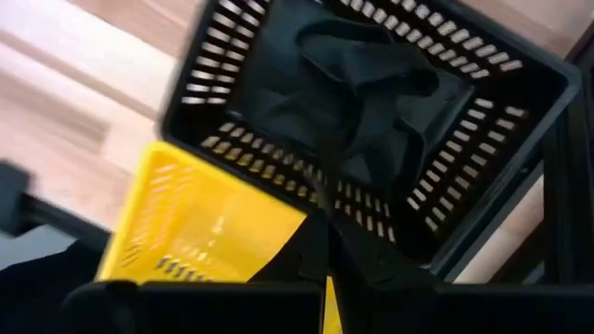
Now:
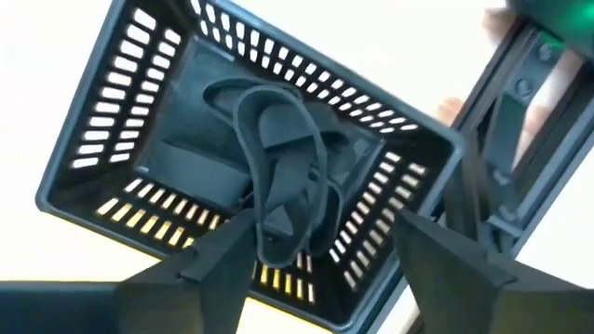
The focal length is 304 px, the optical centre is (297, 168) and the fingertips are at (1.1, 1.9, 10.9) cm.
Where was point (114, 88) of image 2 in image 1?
[219, 30]
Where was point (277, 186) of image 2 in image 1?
[363, 128]
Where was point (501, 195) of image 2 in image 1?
out of view
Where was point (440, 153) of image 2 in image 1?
[550, 91]
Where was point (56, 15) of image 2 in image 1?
out of view
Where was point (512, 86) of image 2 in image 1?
out of view
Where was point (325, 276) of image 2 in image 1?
[404, 222]
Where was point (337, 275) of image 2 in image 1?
[417, 221]
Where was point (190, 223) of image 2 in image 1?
[277, 161]
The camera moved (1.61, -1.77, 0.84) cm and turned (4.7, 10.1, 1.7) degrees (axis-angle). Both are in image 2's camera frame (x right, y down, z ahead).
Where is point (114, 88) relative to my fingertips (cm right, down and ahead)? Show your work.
Match in image 1: (219, 30)
Lens distortion: small
Corrected for the turn = (219, 30) rotated by (-4.7, -10.1, -1.7) degrees = (158, 55)
Shift in x = 158 - 114 = 44 px
Pixels from centre = 158 - 297 = -139 px
Depth = (focal length × move right - pixels from centre × move ahead) / shift = (304 × 1.61 - (-139) × 0.84) / 44 = (489.44 - (-116.76)) / 44 = 606.2 / 44 = 13.8 cm
Right of the camera = (x - centre x) × depth / focal length = (114 - 297) × 13.8 / 304 = -8.3 cm
Down from the camera = (y - centre y) × depth / focal length = (88 - 168) × 13.8 / 304 = -3.6 cm
From the fingertips = (right, down, depth) - fingertips = (-8.3, -3.6, 13.8) - (1.1, 1.9, 10.9) = (-9.4, -5.5, 2.9) cm
If I closed now, would that point be between the fingertips? no
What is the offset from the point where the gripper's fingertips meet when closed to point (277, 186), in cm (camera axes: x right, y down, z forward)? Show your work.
Match in image 1: (363, 128)
Lens distortion: small
Corrected for the turn = (363, 128) rotated by (-4.7, -10.1, -1.7) degrees = (307, 153)
Shift in y = 153 - 186 = -33 px
Pixels from centre = 153 - 168 = -15 px
Depth = (focal length × move down - pixels from centre × move ahead) / shift = (304 × (-1.77) - (-15) × 0.84) / (-33) = (-538.08 - (-12.6)) / (-33) = -525.48 / (-33) = 15.9 cm
Right of the camera = (x - centre x) × depth / focal length = (277 - 297) × 15.9 / 304 = -1.0 cm
Down from the camera = (y - centre y) × depth / focal length = (186 - 168) × 15.9 / 304 = 0.9 cm
From the fingertips = (right, down, depth) - fingertips = (-1.0, 0.9, 15.9) - (1.1, 1.9, 10.9) = (-2.1, -1.0, 5.0) cm
If I closed now, would that point be between the fingertips? no
